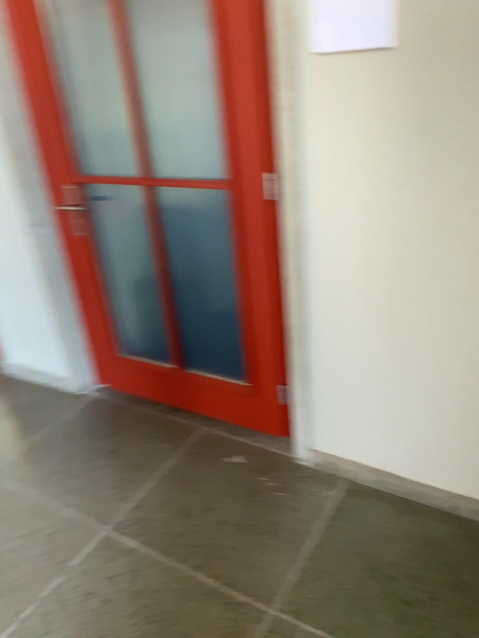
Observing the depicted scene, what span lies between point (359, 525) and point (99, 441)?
119 centimetres

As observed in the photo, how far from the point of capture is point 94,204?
271 cm

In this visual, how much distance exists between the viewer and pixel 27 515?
6.64 feet

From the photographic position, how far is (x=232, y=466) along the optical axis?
216 centimetres

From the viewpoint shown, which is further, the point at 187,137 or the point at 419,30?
the point at 187,137

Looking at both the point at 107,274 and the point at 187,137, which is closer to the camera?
the point at 187,137

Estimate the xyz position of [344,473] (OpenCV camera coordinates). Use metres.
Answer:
(0.41, 0.62, 2.04)

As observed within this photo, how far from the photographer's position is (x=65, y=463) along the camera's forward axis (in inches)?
89.2

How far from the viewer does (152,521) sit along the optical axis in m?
1.94

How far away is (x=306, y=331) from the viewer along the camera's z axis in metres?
1.88

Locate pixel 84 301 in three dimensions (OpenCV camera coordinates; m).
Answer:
(-0.72, -0.05, 2.49)

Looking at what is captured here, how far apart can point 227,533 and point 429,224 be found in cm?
124

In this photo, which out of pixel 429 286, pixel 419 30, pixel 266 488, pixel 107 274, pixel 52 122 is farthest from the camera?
pixel 107 274

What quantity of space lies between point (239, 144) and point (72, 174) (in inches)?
38.8

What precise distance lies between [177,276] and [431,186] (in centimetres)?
111

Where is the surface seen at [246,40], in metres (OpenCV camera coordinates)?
(0.03, -0.81, 1.57)

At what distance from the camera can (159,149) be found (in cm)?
197

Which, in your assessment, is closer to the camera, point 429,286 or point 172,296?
point 429,286

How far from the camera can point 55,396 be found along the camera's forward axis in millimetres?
2732

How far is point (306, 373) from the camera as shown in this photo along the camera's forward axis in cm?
196

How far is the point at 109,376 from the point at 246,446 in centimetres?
81

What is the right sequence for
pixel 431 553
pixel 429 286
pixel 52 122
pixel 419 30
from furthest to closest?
pixel 52 122 > pixel 431 553 > pixel 429 286 > pixel 419 30

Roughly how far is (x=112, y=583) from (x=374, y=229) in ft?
4.62
